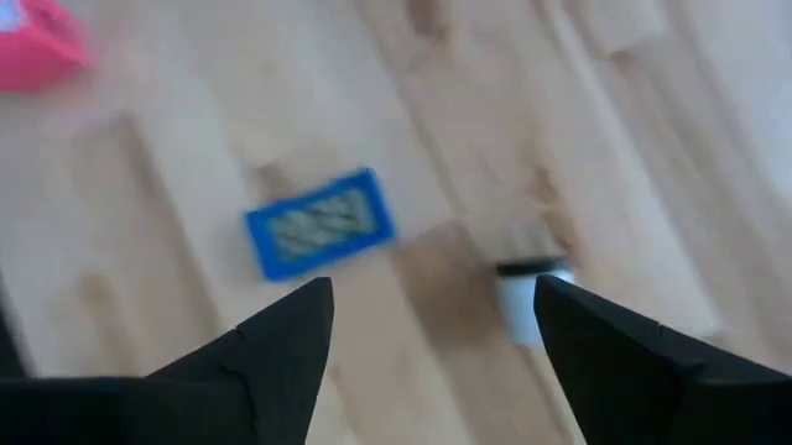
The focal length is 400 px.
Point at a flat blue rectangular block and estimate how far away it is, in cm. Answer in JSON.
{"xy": [319, 223], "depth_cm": 18.6}
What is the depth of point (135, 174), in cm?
20.1
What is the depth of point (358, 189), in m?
0.187
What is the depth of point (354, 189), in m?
0.187
